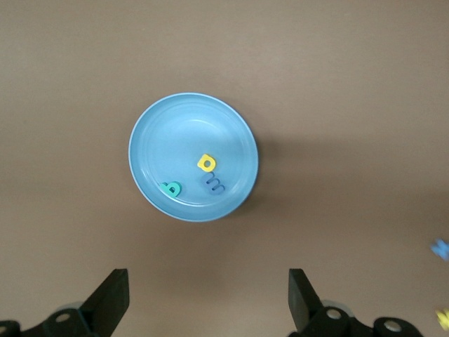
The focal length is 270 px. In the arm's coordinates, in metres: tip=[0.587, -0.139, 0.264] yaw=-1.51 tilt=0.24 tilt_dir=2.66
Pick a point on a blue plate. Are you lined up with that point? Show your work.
Blue plate: at (187, 126)
Going straight down, the gripper lands at: (241, 162)
Error right in the image ≈ -0.082 m
Error up in the image ≈ 0.054 m
Image right, in the arm's axes = (cos(yaw), sin(yaw)) = (cos(-1.51), sin(-1.51)) = (0.061, -0.998)
Image up, in the arm's axes = (-sin(yaw), cos(yaw)) = (0.998, 0.061)
Move = error right × image right + error up × image up = -0.082 × (0.061, -0.998) + 0.054 × (0.998, 0.061) = (0.049, 0.085) m
New position = tip + move = (0.587, -0.139) + (0.049, 0.085) = (0.636, -0.054) m
Distance to move = √(0.049² + 0.085²) = 0.098 m
Lined up (within 0.02 m)? 0.098 ≥ 0.02, so no
